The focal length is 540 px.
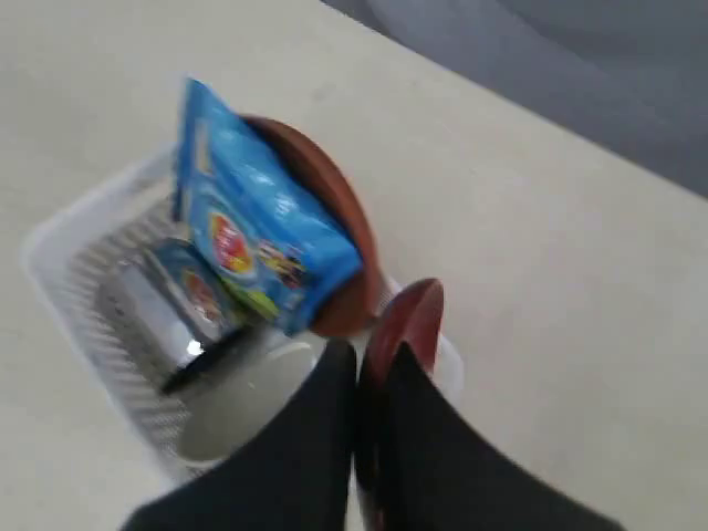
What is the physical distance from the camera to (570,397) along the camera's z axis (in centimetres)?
35.2

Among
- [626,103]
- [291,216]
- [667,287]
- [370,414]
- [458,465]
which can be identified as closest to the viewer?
[458,465]

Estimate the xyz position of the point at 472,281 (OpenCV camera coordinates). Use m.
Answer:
(0.083, 0.026, 0.376)

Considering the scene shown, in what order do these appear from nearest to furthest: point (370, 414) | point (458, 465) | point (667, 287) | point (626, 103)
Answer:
1. point (458, 465)
2. point (370, 414)
3. point (667, 287)
4. point (626, 103)

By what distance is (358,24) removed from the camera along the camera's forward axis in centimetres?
43.7

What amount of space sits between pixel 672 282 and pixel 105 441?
38.6cm

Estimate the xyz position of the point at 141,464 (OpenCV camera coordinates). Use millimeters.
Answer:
(-132, 137, 343)

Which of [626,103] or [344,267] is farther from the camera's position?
[626,103]

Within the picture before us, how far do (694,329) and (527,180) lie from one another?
14.6 cm

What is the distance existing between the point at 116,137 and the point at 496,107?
28.6cm

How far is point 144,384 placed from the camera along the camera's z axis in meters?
0.33

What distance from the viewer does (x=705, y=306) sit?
36.8cm

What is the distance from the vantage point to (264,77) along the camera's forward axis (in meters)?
0.42

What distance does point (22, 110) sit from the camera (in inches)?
16.41

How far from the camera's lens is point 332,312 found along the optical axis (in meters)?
0.32

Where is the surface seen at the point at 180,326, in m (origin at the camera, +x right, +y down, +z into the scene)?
(-0.098, 0.048, 0.311)

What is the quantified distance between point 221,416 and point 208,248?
0.365 feet

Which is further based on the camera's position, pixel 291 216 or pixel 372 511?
pixel 291 216

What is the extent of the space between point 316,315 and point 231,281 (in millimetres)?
55

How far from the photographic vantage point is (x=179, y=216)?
345mm

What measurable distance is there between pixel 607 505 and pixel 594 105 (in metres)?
0.41

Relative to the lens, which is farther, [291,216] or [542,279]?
[542,279]

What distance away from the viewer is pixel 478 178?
15.70 inches
